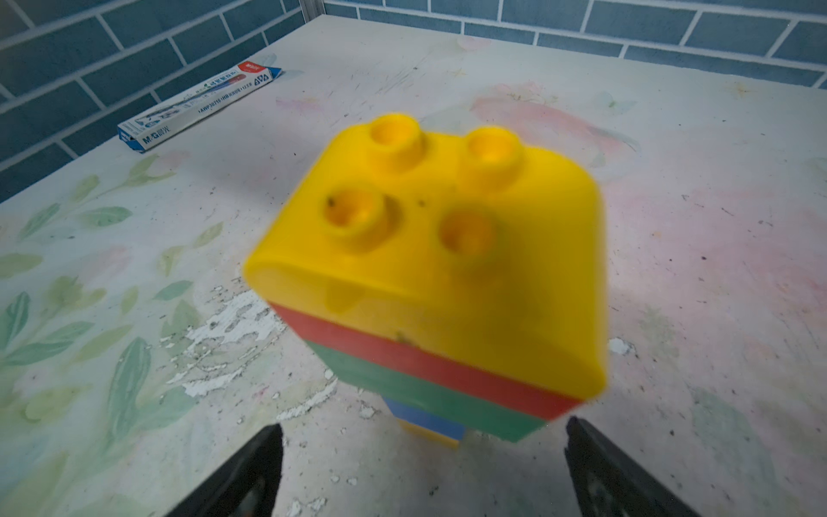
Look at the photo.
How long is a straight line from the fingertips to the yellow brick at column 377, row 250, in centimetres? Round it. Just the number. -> 7
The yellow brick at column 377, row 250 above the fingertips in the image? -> yes
